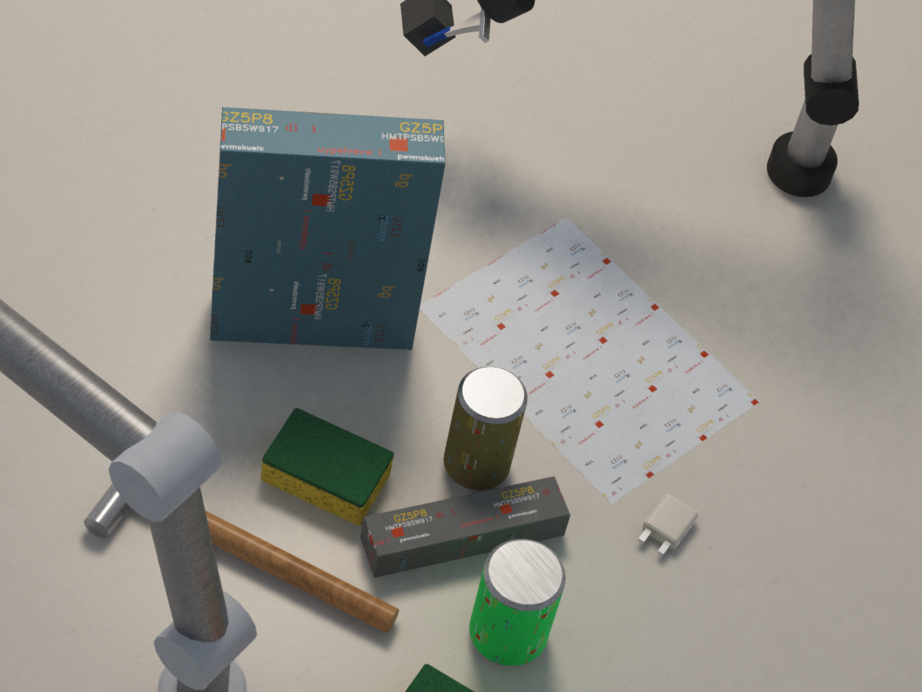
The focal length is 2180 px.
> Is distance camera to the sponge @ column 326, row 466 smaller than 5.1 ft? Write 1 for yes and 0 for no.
0
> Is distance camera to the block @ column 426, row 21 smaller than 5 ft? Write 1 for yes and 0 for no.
0
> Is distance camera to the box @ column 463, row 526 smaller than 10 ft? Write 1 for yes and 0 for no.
1
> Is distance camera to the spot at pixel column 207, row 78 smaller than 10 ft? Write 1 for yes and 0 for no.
1
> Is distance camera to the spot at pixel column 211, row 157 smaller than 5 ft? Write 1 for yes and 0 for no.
0
